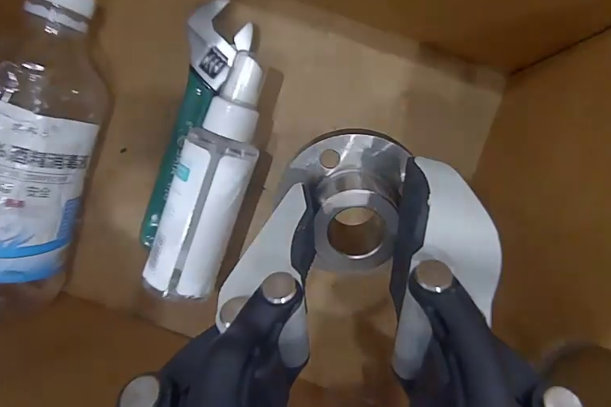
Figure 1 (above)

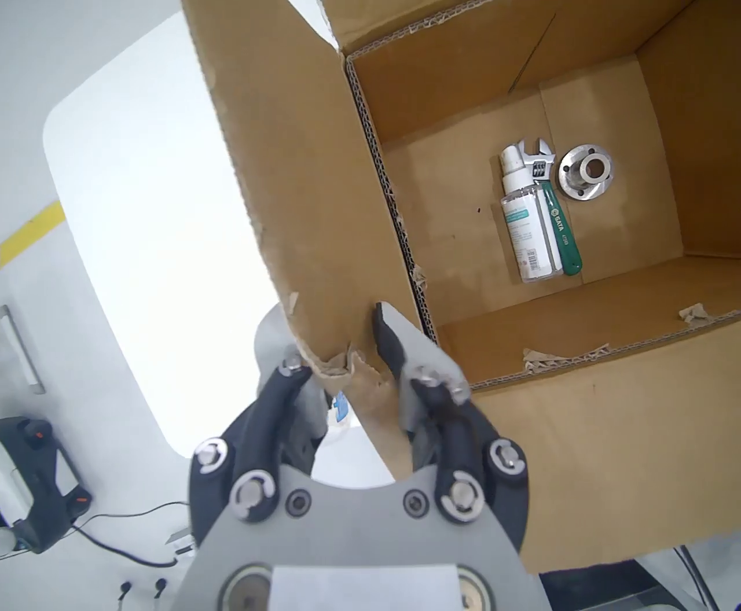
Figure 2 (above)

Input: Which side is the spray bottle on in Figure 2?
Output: Right
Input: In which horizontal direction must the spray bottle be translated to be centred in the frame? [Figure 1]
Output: Right
